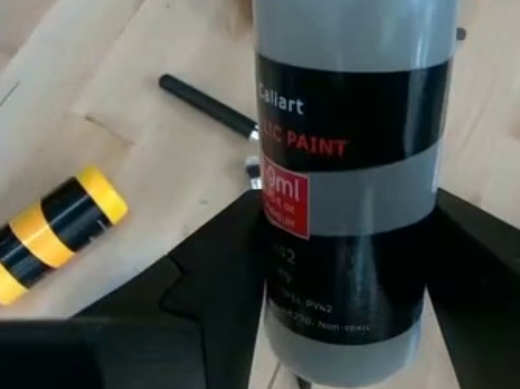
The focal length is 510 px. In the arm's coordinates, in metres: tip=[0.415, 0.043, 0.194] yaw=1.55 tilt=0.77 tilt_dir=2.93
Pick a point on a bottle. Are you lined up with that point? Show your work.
Bottle: pixel (354, 6)
Where the gripper would land, going straight down: (354, 215)
Error right in the picture ≈ -0.012 m
Error up in the picture ≈ 0.018 m
Picture right, in the arm's axes = (cos(yaw), sin(yaw)) = (cos(1.55), sin(1.55)) = (0.021, 1.000)
Picture up, in the arm's axes = (-sin(yaw), cos(yaw)) = (-1.000, 0.021)
Move = error right * picture right + error up * picture up = -0.012 * (0.021, 1.000) + 0.018 * (-1.000, 0.021) = (-0.018, -0.012) m
New position = tip + move = (0.415, 0.043) + (-0.018, -0.012) = (0.397, 0.031) m
Distance to move = sqrt((-0.018)^2 + (-0.012)^2) = 0.022 m
Lined up (within 0.02 m)? 0.022 >= 0.02, so no
